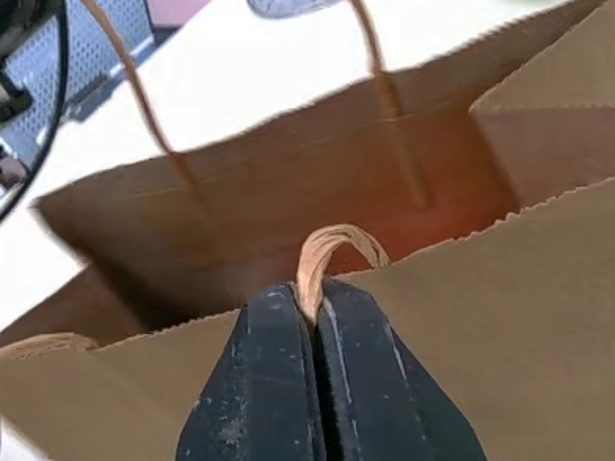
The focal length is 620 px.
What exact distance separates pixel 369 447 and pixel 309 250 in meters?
0.05

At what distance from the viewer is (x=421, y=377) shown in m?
0.07

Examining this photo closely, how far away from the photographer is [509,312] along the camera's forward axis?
0.393 ft

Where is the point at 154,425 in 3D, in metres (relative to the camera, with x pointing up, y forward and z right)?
(-0.054, 0.166, -0.042)

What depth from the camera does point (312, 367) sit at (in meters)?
0.07

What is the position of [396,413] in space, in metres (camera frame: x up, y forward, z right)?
(-0.019, 0.067, 0.009)

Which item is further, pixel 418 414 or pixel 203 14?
pixel 203 14

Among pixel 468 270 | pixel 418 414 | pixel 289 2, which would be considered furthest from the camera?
pixel 289 2

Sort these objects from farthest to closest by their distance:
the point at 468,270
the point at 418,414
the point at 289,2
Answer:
the point at 289,2 → the point at 468,270 → the point at 418,414

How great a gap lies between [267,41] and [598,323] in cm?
55.0

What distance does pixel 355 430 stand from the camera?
64mm

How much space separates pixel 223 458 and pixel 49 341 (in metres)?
0.12

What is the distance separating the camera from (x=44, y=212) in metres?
0.24

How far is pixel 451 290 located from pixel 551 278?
0.02 metres

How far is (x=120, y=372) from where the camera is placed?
154mm

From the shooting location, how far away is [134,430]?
0.563 feet

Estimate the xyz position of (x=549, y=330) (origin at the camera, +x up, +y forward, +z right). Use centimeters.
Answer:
(-1.9, 12.2, 4.6)

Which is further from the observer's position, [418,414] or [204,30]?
[204,30]

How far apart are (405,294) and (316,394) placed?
0.05m

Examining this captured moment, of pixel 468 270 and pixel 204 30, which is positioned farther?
pixel 204 30

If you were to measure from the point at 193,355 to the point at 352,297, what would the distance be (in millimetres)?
66

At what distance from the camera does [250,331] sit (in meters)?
0.08

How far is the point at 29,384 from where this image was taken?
170mm
